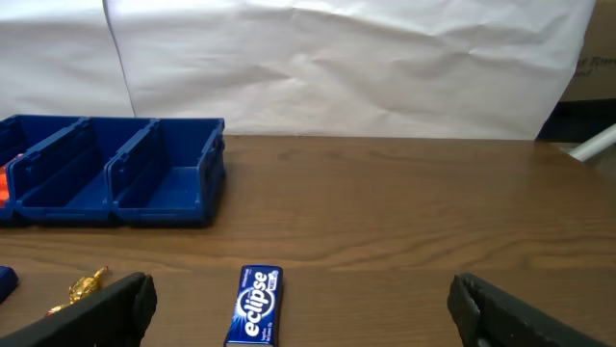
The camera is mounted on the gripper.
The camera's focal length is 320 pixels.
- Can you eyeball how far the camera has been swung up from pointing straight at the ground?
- Approximately 60 degrees
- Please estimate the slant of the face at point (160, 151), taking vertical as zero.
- Approximately 2 degrees
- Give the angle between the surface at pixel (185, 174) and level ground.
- Approximately 1 degree
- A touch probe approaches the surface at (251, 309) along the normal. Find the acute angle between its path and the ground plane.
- Approximately 88 degrees
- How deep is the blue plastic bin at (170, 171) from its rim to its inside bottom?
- Approximately 3.1 inches
